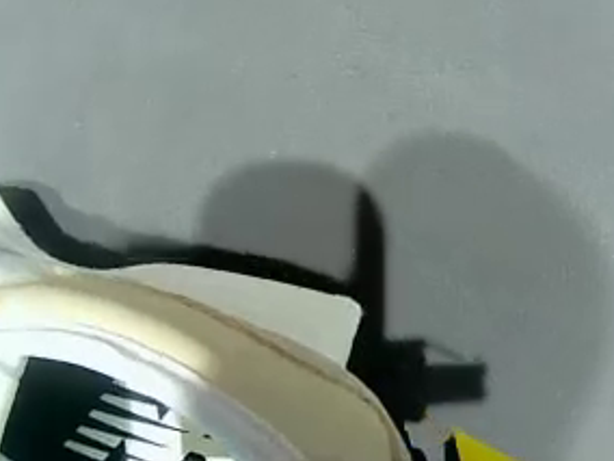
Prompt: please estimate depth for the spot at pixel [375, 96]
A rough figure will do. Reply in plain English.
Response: The spot at pixel [375, 96] sits about 0.17 metres away.

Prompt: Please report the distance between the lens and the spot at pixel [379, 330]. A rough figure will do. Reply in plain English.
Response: Roughly 0.17 metres.

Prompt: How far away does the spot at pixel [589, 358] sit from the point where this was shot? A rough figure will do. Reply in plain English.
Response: Approximately 0.16 metres.

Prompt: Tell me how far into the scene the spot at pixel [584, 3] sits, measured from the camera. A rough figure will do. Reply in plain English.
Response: Somewhere near 0.17 metres.

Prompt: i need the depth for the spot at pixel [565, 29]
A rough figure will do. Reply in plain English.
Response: Depth: 0.17 metres.

